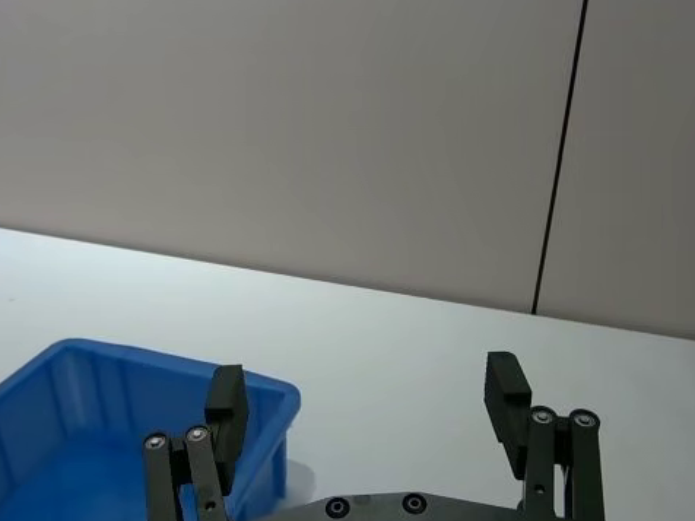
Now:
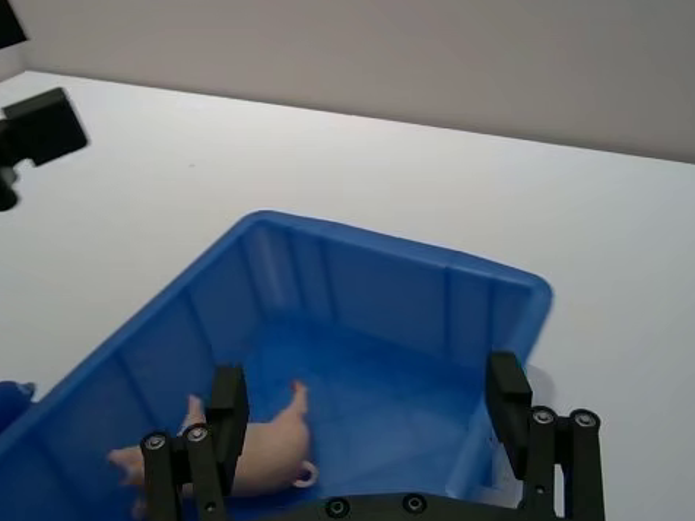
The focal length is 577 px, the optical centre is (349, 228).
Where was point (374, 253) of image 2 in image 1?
[165, 371]
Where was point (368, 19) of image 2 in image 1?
[183, 177]
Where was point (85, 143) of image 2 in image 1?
out of view
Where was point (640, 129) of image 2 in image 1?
[397, 270]
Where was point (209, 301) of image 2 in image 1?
[12, 420]
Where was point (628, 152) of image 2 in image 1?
[391, 289]
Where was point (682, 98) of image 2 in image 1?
[422, 248]
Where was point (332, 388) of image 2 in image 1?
[124, 495]
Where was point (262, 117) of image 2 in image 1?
[82, 255]
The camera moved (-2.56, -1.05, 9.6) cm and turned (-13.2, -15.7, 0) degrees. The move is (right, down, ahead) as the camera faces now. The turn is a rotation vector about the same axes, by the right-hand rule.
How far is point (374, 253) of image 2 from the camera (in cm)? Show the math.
Match in image 1: (165, 371)
Lens distortion: small
With the camera's turn undone = (165, 371) rotated by (13.2, 15.7, 0) degrees = (332, 231)
Disparity in x = 332 - 374 = -42 px
Pixels from centre = 332 - 349 = -17 px
Depth = (focal length * move right - pixels from centre * move ahead) / disparity = (577 * (-2.56) - (-17) * 9.6) / (-42) = (-1477.12 - (-163.2)) / (-42) = -1313.92 / (-42) = 31.3 cm
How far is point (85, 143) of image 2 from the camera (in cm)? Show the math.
Match in image 1: out of view, so can't triangulate
Depth by eye: about 17.9 cm
